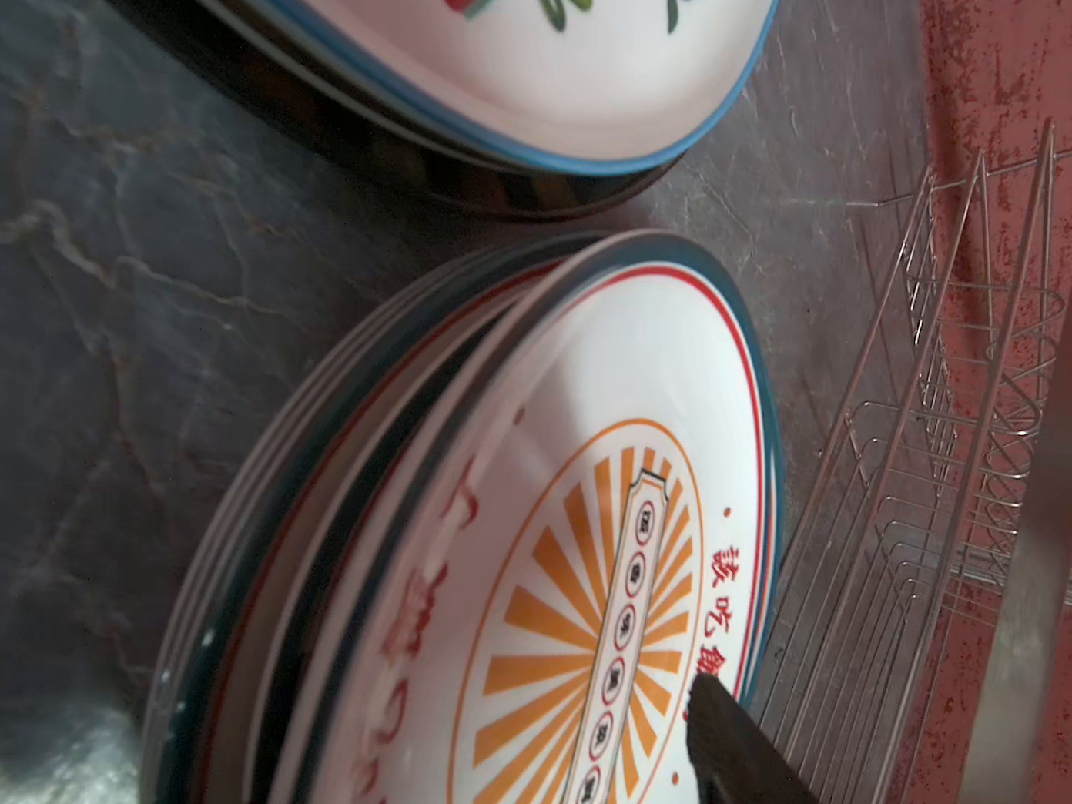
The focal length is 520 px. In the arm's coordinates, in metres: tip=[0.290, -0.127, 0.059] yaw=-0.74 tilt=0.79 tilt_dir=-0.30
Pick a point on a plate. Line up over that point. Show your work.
Plate: pixel (487, 744)
Spot straight below the gripper: (494, 683)
Error right in the picture ≈ -0.001 m
Error up in the picture ≈ -0.012 m
Picture right, in the arm's axes = (cos(yaw), sin(yaw)) = (cos(-0.74), sin(-0.74)) = (0.738, -0.674)
Picture up, in the arm's axes = (-sin(yaw), cos(yaw)) = (0.674, 0.738)
Move = error right × picture right + error up × picture up = -0.001 × (0.738, -0.674) + (-0.012) × (0.674, 0.738) = (-0.009, -0.008) m
Target = tip + move = (0.290, -0.127) + (-0.009, -0.008) = (0.281, -0.135) m
Distance to move = √((-0.009)² + (-0.008)²) = 0.012 m
Already lined up (within 0.02 m)? 0.012 < 0.02, so yes
